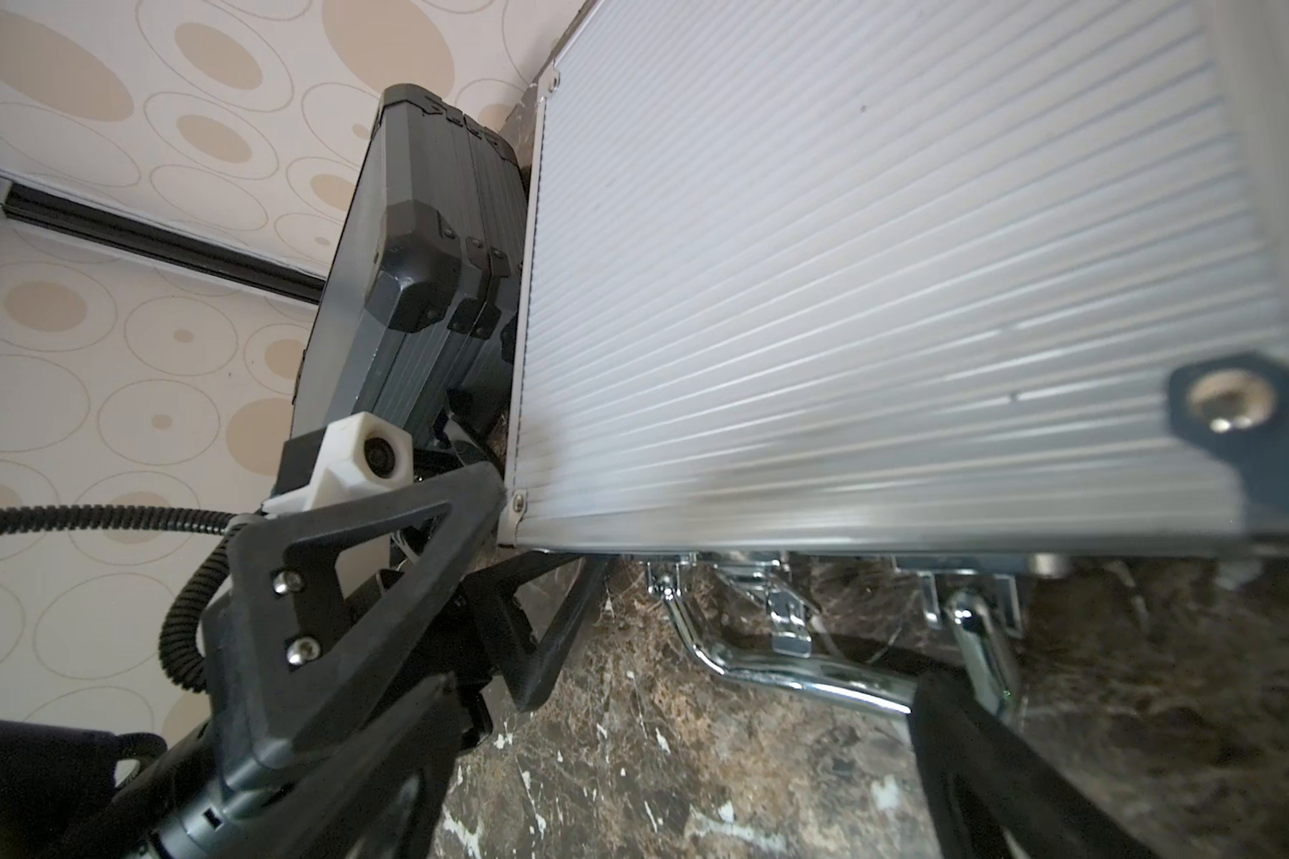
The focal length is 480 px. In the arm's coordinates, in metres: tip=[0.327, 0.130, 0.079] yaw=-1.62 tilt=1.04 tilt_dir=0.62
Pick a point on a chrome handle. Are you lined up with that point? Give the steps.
Chrome handle: at (780, 678)
Where the gripper would land if it went straight down: (853, 661)
Error right in the image ≈ -0.024 m
Error up in the image ≈ -0.007 m
Image right, in the arm's axes = (cos(yaw), sin(yaw)) = (cos(-1.62), sin(-1.62)) = (-0.049, -0.999)
Image up, in the arm's axes = (-sin(yaw), cos(yaw)) = (0.999, -0.049)
Move = error right × image right + error up × image up = -0.024 × (-0.049, -0.999) + (-0.007) × (0.999, -0.049) = (-0.006, 0.024) m
Target = tip + move = (0.327, 0.130) + (-0.006, 0.024) = (0.321, 0.154) m
Distance to move = √((-0.006)² + 0.024²) = 0.025 m
Lined up (within 0.02 m)? 0.025 ≥ 0.02, so no
